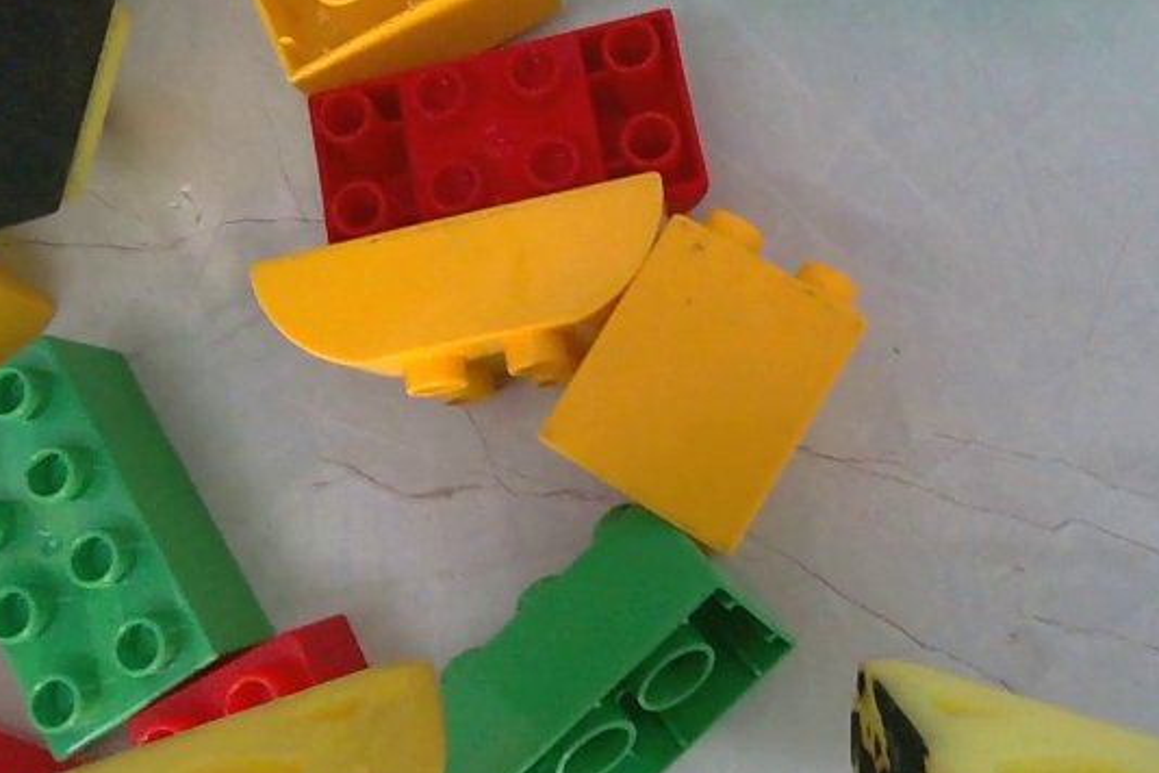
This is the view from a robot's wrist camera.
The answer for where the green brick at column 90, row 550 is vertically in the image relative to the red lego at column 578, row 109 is down.
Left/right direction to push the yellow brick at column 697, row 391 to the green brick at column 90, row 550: left.
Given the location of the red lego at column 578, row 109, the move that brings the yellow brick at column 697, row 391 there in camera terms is 2cm left, 5cm up and 2cm forward.
